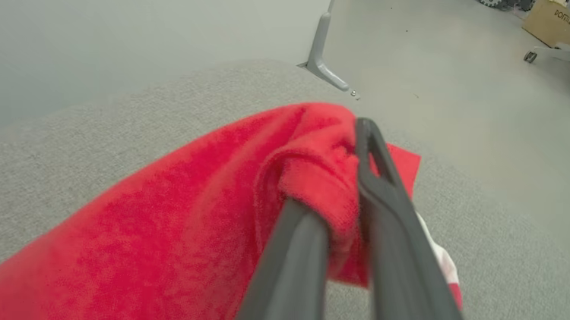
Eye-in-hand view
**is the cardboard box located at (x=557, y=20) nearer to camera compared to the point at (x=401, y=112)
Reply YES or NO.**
NO

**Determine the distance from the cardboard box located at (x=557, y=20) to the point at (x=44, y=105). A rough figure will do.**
262 cm

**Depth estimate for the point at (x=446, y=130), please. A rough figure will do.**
122 cm

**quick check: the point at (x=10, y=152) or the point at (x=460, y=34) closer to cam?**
The point at (x=10, y=152)

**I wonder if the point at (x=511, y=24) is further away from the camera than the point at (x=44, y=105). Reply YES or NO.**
YES

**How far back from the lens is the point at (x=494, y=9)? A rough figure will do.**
255 cm

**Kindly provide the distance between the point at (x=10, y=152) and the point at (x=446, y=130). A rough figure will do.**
119 cm

